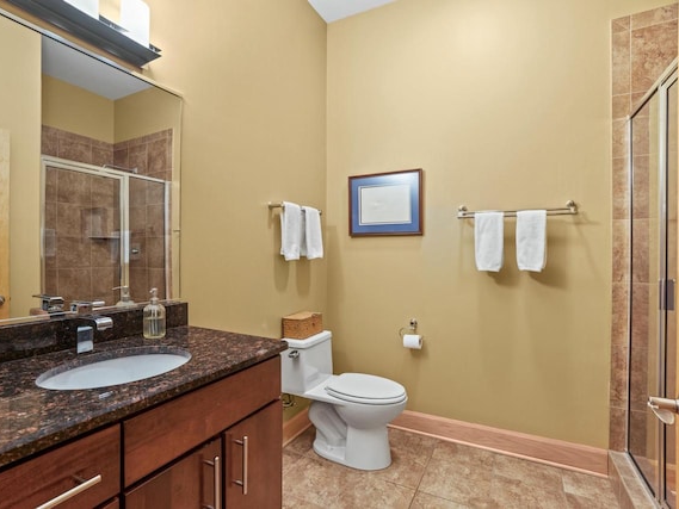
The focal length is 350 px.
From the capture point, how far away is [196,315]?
1.58 meters

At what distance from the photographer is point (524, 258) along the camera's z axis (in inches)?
79.3

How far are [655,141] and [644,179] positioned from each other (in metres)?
0.20

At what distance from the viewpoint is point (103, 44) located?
4.02 feet

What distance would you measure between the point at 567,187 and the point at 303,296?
1.71 m

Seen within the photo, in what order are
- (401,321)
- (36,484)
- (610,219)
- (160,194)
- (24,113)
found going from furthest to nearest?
(401,321)
(610,219)
(160,194)
(24,113)
(36,484)

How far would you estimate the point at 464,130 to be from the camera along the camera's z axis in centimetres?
227

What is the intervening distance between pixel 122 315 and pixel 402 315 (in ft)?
5.60

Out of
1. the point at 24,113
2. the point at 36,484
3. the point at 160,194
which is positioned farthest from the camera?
the point at 160,194

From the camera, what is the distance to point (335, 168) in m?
2.65

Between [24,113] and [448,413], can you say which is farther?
[448,413]

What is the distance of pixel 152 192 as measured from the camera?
1.43m

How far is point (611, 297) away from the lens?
6.48 feet

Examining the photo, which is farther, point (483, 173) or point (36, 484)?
point (483, 173)

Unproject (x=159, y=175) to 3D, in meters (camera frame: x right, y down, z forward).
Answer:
(-0.76, -0.33, 1.45)

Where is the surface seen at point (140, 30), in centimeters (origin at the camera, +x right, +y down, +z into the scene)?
(-75, -84, 130)

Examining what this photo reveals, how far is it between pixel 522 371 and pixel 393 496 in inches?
40.9

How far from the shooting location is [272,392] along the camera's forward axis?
118cm

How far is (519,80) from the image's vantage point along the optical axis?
2.15 meters

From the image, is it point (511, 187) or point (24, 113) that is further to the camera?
point (511, 187)

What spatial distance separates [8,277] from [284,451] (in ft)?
5.57

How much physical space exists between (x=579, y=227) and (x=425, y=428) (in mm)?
1549

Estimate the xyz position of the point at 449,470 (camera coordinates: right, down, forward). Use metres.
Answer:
(0.60, 1.19, 1.97)
